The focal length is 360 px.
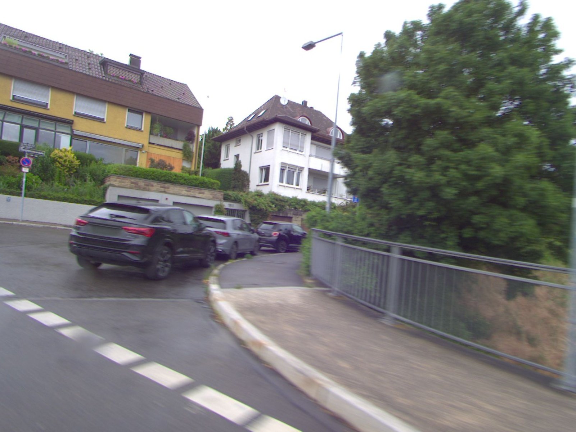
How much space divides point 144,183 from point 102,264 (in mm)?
15498

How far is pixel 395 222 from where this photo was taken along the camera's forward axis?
10112 mm

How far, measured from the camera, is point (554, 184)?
30.5ft

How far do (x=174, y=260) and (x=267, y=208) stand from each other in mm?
17840

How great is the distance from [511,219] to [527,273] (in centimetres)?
293

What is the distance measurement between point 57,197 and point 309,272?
16434 mm

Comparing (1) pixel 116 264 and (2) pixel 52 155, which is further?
(2) pixel 52 155

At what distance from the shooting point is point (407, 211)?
8643 millimetres

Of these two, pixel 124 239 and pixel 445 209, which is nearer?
pixel 124 239

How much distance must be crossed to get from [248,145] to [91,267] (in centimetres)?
3139

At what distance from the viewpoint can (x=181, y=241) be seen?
8.17 m

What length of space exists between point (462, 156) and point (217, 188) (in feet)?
61.6

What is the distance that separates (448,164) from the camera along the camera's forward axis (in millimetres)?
7990

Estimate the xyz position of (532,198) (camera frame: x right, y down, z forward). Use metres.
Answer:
(5.83, -0.41, 8.36)

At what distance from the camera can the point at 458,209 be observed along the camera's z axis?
825 cm

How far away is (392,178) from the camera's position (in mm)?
8864

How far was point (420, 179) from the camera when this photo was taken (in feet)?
26.4

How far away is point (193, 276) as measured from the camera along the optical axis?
8.61 meters

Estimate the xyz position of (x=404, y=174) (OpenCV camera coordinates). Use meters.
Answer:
(2.87, -0.98, 8.69)

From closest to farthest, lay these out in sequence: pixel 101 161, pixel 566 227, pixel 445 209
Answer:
pixel 445 209 < pixel 566 227 < pixel 101 161

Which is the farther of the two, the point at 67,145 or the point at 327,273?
the point at 67,145

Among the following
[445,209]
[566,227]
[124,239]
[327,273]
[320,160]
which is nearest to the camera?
[124,239]

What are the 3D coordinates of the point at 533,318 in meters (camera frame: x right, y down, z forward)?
(10.23, 4.11, 14.49)
